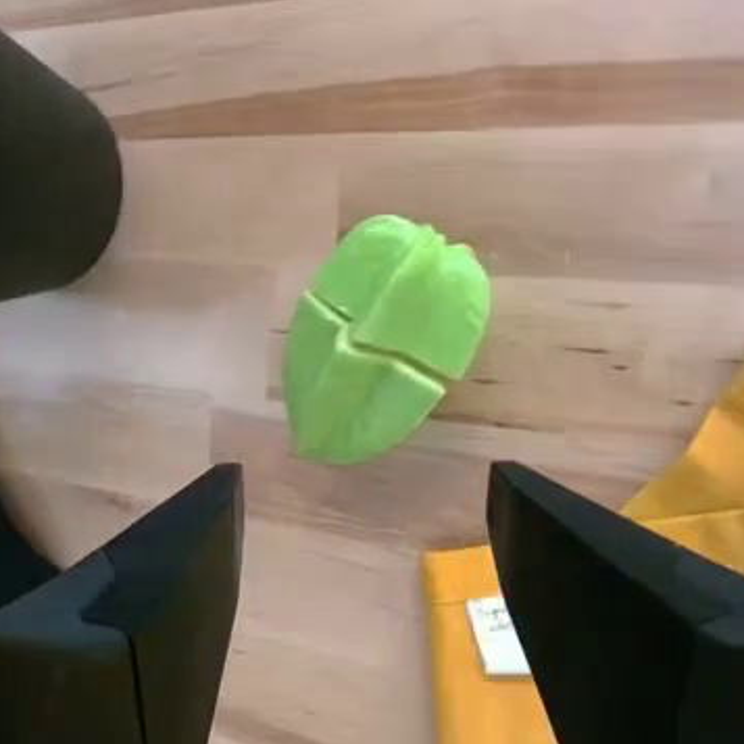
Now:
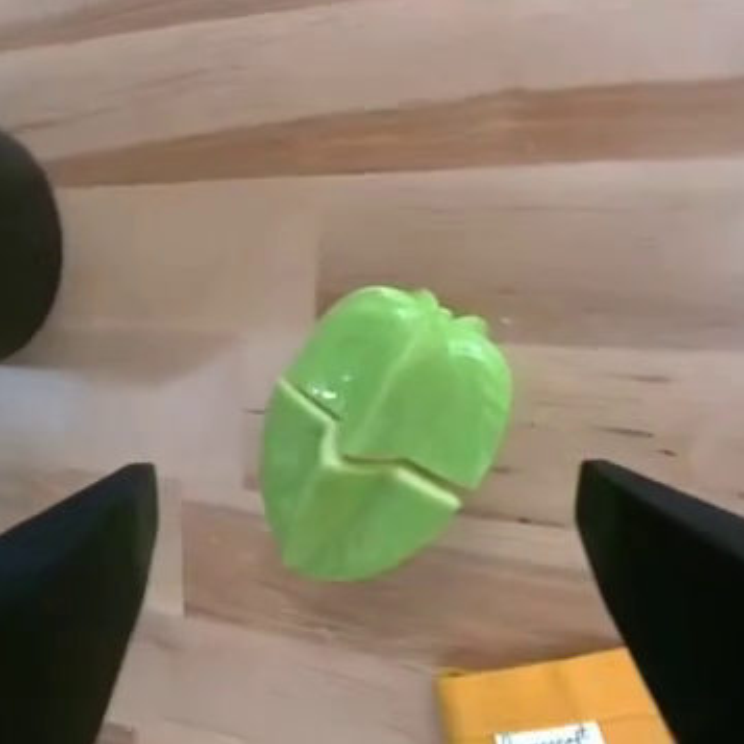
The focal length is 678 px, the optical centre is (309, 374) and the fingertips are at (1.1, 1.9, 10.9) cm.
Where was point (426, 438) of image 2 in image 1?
[420, 335]
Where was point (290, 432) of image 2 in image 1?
[309, 336]
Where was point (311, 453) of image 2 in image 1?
[327, 348]
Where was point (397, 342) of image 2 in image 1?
[399, 255]
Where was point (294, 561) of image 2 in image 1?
[308, 445]
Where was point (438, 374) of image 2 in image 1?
[432, 281]
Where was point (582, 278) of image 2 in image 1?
[555, 220]
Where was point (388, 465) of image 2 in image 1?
[389, 356]
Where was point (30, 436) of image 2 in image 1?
[81, 355]
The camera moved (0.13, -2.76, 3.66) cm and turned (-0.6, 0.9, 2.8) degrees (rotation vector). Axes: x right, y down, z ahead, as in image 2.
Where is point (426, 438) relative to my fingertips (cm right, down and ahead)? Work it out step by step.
In image 1: (420, 335)
Lens distortion: small
With the camera's turn undone = (420, 335) rotated by (0.6, -0.9, -2.8) degrees = (407, 323)
Disparity in y = 323 − 438 = -115 px
Pixels from centre = 323 − 374 = -51 px
Depth = (focal length × move down − pixels from centre × move ahead) / disparity = (678 × (-2.76) − (-51) × 3.66) / (-115) = (-1871.28 − (-186.66)) / (-115) = -1684.62 / (-115) = 14.6 cm
Right of the camera = (x − centre x) × depth / focal length = (426 − 309) × 14.6 / 678 = 2.5 cm
Down from the camera = (y − centre y) × depth / focal length = (438 − 374) × 14.6 / 678 = 1.4 cm
From the fingertips = (right, down, depth) − fingertips = (2.5, 1.4, 14.6) − (1.1, 1.9, 10.9) = (1.4, -0.5, 3.7) cm
If I closed now, would that point be between the fingertips? no
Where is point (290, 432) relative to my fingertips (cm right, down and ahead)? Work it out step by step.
In image 1: (309, 336)
Lens distortion: small
With the camera's turn undone = (309, 336) rotated by (0.6, -0.9, -2.8) degrees = (296, 329)
Disparity in y = 329 − 432 = -103 px
Pixels from centre = 329 − 374 = -45 px
Depth = (focal length × move down − pixels from centre × move ahead) / disparity = (678 × (-2.76) − (-45) × 3.66) / (-103) = (-1871.28 − (-164.7)) / (-103) = -1706.58 / (-103) = 16.6 cm
Right of the camera = (x − centre x) × depth / focal length = (290 − 309) × 16.6 / 678 = -0.5 cm
Down from the camera = (y − centre y) × depth / focal length = (432 − 374) × 16.6 / 678 = 1.4 cm
From the fingertips = (right, down, depth) − fingertips = (-0.5, 1.4, 16.6) − (1.1, 1.9, 10.9) = (-1.6, -0.5, 5.7) cm
If I closed now, would that point be between the fingertips? no
